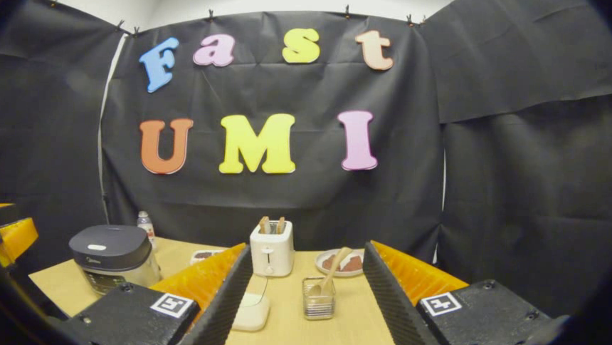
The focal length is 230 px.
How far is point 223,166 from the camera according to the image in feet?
3.36

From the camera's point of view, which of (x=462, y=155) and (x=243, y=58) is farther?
(x=243, y=58)

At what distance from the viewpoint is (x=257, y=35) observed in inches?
41.29

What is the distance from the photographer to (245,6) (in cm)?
105.1

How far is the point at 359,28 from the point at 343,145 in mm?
850

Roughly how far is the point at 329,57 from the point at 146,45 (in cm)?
113.5

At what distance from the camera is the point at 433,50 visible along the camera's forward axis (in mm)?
1018

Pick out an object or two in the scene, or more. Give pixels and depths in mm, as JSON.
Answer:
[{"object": "toaster", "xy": [271, 249], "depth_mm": 658}]

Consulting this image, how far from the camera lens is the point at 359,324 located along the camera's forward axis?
414 millimetres

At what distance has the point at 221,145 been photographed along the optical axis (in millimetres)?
1020

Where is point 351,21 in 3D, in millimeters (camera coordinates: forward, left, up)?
(1095, -286, 1045)

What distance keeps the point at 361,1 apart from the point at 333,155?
4.278ft

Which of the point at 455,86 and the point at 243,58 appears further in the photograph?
the point at 243,58

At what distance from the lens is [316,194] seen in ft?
3.37

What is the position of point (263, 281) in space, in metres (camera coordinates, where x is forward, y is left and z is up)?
(0.643, 0.132, -0.395)

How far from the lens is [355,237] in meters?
1.02

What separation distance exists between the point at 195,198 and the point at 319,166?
0.62m
